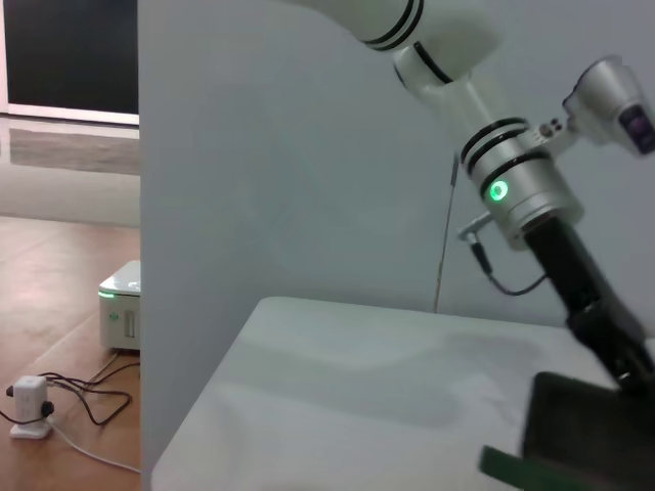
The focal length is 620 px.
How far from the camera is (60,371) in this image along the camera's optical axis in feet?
7.572

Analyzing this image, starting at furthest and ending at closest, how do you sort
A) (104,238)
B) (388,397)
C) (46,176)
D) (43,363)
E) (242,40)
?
(46,176)
(104,238)
(43,363)
(242,40)
(388,397)

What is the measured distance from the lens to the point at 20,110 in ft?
20.838

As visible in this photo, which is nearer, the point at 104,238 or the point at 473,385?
the point at 473,385

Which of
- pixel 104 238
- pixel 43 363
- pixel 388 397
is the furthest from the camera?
pixel 104 238

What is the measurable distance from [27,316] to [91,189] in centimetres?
252.0

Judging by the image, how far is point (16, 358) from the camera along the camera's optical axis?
93.98 inches

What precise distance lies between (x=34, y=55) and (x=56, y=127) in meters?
0.765

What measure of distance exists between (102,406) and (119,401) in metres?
0.059

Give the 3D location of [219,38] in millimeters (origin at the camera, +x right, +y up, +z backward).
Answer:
(-136, 249, -740)

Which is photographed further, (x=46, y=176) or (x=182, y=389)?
(x=46, y=176)

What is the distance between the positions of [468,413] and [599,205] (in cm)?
34.8

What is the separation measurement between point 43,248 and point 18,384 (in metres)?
2.085

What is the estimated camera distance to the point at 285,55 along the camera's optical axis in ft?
2.425

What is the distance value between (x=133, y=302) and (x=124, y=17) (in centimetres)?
447.4

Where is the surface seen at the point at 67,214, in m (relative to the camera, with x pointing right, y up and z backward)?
(-1.920, 0.242, -4.493)

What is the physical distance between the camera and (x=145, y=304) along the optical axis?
86.0cm

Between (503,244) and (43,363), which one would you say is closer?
(503,244)

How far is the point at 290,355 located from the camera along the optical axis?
637mm

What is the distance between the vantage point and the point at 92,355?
2.462 metres

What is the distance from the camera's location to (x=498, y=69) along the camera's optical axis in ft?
2.380

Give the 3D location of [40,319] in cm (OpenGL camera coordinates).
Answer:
(-129.1, -31.6, -275.0)

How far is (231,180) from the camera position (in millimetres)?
790
